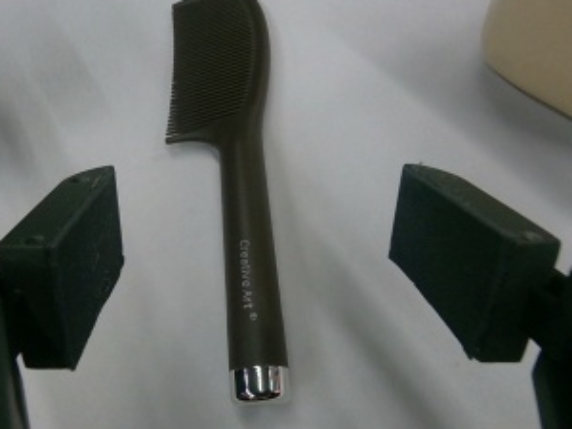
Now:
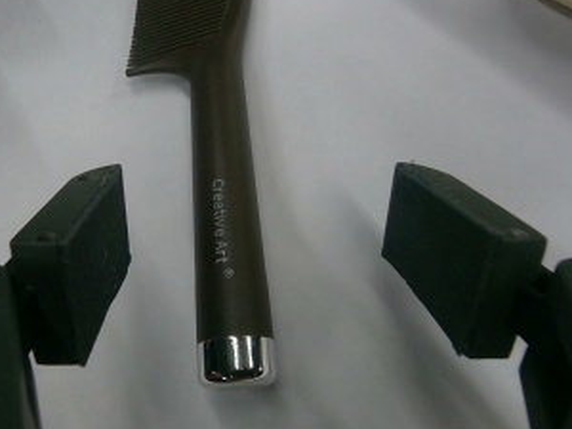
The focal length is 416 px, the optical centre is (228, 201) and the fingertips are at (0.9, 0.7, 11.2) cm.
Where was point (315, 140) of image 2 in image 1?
[323, 201]
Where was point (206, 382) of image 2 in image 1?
[237, 401]
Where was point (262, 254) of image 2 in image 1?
[279, 299]
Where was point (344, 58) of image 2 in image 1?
[346, 128]
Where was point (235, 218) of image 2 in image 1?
[258, 271]
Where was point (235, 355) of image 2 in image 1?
[259, 380]
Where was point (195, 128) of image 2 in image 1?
[224, 193]
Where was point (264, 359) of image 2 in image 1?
[281, 383]
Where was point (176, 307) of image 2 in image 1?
[210, 340]
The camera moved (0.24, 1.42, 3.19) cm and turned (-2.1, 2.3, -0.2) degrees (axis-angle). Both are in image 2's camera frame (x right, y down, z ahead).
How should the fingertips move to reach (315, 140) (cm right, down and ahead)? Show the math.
Match in image 1: (323, 201)
Lens distortion: small
Corrected for the turn = (323, 201) rotated by (2.1, -2.3, 0.2) degrees = (306, 186)
Disparity in y = 186 - 140 = 46 px
Pixels from centre = 186 - 201 = -15 px
Depth = (focal length · move down - pixels from centre · move ahead) / disparity = (416 · 1.42 - (-15) · 3.19) / 46 = (590.72 - (-47.85)) / 46 = 638.57 / 46 = 13.9 cm
Right of the camera = (x - centre x) · depth / focal length = (315 - 228) · 13.9 / 416 = 2.9 cm
Down from the camera = (y - centre y) · depth / focal length = (140 - 201) · 13.9 / 416 = -2.0 cm
Offset = (right, down, depth) - fingertips = (2.9, -2.0, 13.9) - (0.9, 0.7, 11.2) = (2.0, -2.7, 2.7) cm
Between the fingers? no
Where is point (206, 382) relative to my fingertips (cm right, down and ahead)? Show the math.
Match in image 1: (237, 401)
Lens distortion: small
Corrected for the turn = (237, 401) rotated by (2.1, -2.3, 0.2) degrees = (220, 383)
Disparity in x = 220 - 206 = 14 px
Pixels from centre = 220 - 228 = -8 px
Depth = (focal length · move right - pixels from centre · move ahead) / disparity = (416 · 0.24 - (-8) · 3.19) / 14 = (99.84 - (-25.52)) / 14 = 125.36 / 14 = 9.0 cm
Right of the camera = (x - centre x) · depth / focal length = (206 - 228) · 9.0 / 416 = -0.5 cm
Down from the camera = (y - centre y) · depth / focal length = (382 - 201) · 9.0 / 416 = 3.9 cm
Offset = (right, down, depth) - fingertips = (-0.5, 3.9, 9.0) - (0.9, 0.7, 11.2) = (-1.4, 3.2, -2.2) cm
Between the fingers? no
